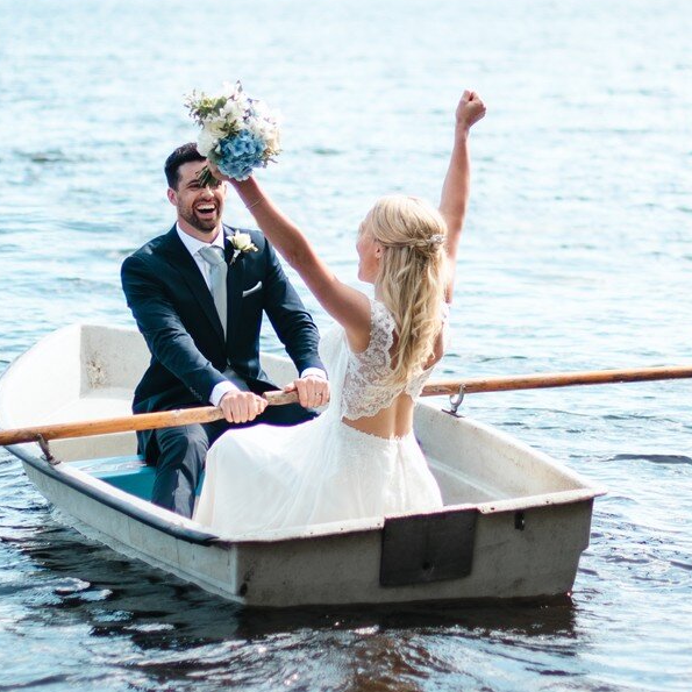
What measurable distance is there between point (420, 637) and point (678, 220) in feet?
48.7

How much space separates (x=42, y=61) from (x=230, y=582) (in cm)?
5055

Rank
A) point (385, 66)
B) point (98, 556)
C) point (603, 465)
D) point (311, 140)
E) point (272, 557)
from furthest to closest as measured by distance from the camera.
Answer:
point (385, 66)
point (311, 140)
point (603, 465)
point (98, 556)
point (272, 557)

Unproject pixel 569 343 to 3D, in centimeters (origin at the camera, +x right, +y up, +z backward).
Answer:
(164, 2, -1488)

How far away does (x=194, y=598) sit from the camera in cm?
839

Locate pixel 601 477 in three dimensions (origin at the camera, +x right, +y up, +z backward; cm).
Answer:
(135, -69, -1076)

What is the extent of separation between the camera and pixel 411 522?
7601mm

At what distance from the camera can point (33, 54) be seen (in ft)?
199

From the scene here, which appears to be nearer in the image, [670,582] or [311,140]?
[670,582]

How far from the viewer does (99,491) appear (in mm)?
8447

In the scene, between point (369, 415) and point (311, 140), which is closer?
point (369, 415)

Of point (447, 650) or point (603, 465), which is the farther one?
point (603, 465)

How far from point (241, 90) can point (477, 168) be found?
21131 mm

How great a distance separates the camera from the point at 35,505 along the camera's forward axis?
10071 millimetres

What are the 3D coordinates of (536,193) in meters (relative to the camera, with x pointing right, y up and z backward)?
(2.36, 1.88, -24.92)

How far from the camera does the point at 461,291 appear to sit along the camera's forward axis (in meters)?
17.4

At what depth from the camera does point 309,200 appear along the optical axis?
81.2 feet

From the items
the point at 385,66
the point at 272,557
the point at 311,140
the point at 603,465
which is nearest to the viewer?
the point at 272,557

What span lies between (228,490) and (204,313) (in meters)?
1.13

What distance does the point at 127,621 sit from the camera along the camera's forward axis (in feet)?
26.9

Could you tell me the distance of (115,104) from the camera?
1636 inches

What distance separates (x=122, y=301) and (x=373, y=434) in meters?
9.37

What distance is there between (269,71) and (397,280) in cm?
4692
